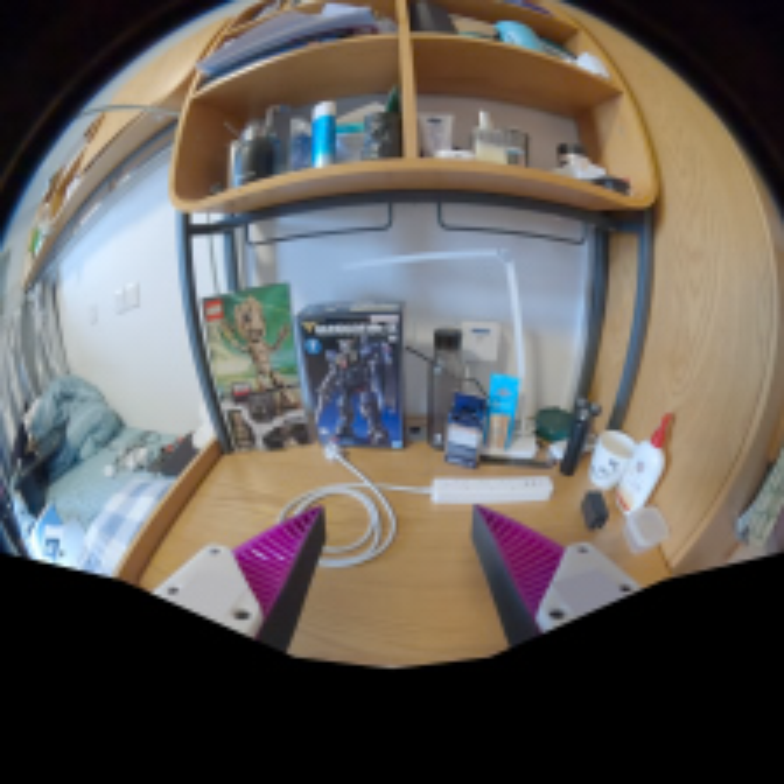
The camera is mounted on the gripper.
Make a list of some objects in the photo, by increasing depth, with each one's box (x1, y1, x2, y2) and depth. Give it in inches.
white glue bottle: [616, 413, 672, 514]; 14.5 in
black power adapter: [581, 490, 609, 528]; 16.1 in
black cylindrical bottle: [560, 399, 602, 476]; 18.7 in
white power strip: [430, 476, 553, 504]; 19.4 in
white mug: [588, 430, 637, 490]; 19.5 in
dark blue robot box: [298, 301, 402, 448]; 21.7 in
blue small box: [444, 392, 486, 469]; 22.2 in
blue small box: [483, 374, 518, 448]; 22.3 in
clear water bottle: [427, 329, 466, 448]; 22.8 in
white desk lamp: [343, 248, 536, 458]; 23.9 in

